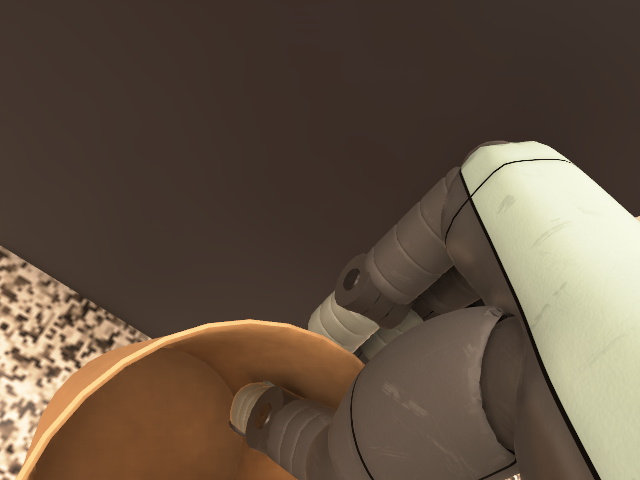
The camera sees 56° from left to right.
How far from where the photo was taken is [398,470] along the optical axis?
0.344 ft

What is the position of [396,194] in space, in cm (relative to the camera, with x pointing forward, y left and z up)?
(24.5, -3.1, 1.8)

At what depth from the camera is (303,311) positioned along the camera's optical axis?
13.77 inches

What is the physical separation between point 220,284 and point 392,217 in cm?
14.1

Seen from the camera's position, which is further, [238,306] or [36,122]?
[238,306]

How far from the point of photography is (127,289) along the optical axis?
412 millimetres

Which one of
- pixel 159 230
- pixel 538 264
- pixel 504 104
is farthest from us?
pixel 159 230

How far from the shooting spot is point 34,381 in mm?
414

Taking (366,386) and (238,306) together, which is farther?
(238,306)

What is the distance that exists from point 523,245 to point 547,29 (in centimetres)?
9.4

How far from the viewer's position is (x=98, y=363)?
15.1cm

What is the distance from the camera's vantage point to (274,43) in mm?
207

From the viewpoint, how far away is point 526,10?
0.552ft

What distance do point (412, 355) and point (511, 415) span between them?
1.9 centimetres

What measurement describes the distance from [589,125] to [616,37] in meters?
0.03

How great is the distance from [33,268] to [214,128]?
0.26 m

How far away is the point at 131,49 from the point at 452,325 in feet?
0.60

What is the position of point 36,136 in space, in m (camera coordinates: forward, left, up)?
(0.303, 0.142, 0.052)

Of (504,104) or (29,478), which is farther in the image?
(504,104)

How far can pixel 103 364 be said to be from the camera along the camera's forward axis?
0.14 m

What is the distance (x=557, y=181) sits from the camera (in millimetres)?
116

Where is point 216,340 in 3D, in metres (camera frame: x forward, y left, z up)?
(0.154, 0.026, -0.026)

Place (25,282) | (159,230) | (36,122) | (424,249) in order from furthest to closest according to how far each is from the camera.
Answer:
(25,282) > (159,230) > (36,122) > (424,249)
